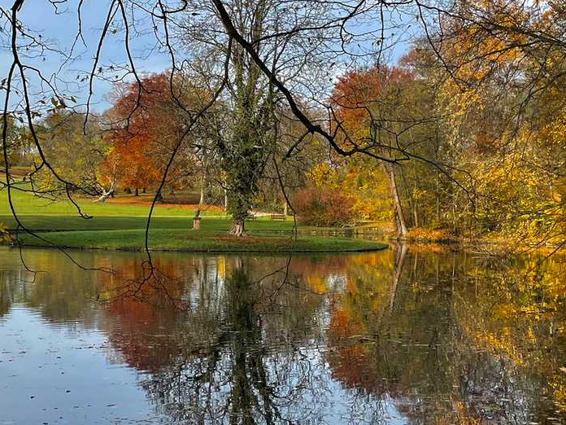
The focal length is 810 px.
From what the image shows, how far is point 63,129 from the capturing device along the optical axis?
14.3 feet

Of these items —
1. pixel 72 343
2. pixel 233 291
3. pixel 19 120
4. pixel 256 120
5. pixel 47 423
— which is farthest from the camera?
pixel 233 291

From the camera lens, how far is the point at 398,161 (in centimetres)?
313

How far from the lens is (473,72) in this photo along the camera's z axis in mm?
11492

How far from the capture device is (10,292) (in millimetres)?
19772

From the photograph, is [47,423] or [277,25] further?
[47,423]

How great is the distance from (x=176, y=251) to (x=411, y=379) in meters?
20.0

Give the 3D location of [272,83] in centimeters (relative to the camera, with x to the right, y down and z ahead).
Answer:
(-4, -51, 316)

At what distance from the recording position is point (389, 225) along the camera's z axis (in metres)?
45.7

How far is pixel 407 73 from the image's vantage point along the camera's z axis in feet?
104

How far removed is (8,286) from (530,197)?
13235 mm

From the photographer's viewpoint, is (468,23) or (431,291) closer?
(468,23)

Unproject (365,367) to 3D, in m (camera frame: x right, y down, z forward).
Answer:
(1.18, 2.25, 12.24)

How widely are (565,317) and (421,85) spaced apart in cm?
677

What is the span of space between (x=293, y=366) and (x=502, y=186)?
12007mm

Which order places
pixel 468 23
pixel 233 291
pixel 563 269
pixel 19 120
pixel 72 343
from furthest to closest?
pixel 563 269 → pixel 233 291 → pixel 72 343 → pixel 468 23 → pixel 19 120

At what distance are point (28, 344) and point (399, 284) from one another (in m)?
12.1

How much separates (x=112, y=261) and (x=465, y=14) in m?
18.5

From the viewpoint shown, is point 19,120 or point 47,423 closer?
point 19,120

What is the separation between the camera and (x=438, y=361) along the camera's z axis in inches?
503

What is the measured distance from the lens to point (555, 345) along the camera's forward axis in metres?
14.5

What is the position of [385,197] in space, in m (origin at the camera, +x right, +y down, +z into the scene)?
(5.58, -0.88, 45.34)

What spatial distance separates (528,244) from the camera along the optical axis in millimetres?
11490
